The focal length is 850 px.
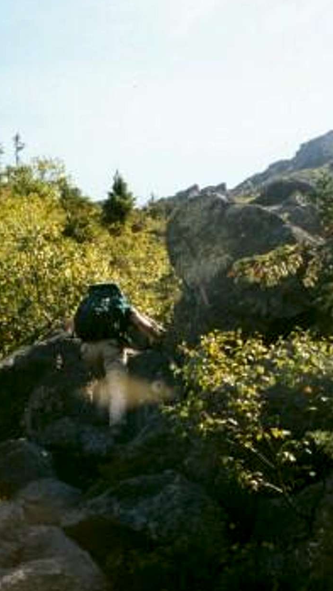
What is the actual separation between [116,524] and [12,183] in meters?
61.2

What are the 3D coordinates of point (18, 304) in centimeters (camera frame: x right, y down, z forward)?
(-474, 30, 2726)

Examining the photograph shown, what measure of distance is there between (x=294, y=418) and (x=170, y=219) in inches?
471

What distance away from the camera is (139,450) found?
14488 millimetres

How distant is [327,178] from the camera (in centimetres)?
1357

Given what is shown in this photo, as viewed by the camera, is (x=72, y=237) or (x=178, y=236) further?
(x=72, y=237)

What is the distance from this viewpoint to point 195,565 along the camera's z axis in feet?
37.0

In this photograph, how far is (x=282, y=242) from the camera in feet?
66.3

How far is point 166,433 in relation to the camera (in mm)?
14525

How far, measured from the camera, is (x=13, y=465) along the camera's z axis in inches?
624

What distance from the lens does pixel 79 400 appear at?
18.4 metres

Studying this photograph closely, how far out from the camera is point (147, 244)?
47.7 metres

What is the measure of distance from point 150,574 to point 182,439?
301 centimetres

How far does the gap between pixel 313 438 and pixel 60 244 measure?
24.7 m

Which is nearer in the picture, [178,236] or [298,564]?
[298,564]

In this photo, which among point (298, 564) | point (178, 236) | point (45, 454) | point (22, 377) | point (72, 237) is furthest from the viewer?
point (72, 237)

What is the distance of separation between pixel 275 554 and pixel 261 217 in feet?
38.2

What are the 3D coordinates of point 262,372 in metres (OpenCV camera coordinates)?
(1.28, 1.03, 11.43)

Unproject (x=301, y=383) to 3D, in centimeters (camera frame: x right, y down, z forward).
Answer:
(209, 136, 1313)

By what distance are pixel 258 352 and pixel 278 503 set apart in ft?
6.93

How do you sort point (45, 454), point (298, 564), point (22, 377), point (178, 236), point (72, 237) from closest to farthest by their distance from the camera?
point (298, 564)
point (45, 454)
point (22, 377)
point (178, 236)
point (72, 237)

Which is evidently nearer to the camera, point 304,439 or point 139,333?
point 304,439

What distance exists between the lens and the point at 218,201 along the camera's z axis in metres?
23.3
